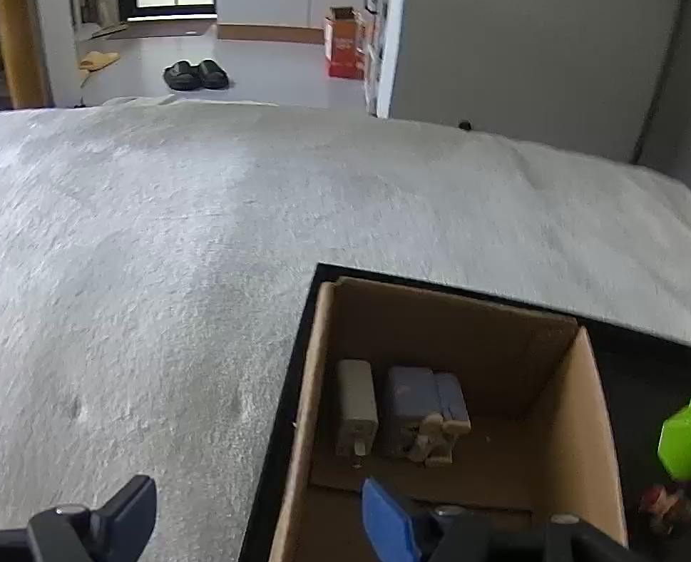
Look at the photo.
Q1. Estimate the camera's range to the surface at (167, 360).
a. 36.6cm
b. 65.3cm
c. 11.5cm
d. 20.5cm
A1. a. 36.6cm

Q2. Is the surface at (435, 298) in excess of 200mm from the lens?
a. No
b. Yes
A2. b. Yes

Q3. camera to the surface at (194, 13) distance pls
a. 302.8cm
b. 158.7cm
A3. a. 302.8cm

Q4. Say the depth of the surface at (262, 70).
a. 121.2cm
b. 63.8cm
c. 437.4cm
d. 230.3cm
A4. d. 230.3cm

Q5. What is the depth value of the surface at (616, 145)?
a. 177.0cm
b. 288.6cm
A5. a. 177.0cm

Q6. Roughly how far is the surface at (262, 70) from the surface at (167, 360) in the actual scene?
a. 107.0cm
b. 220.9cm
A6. b. 220.9cm

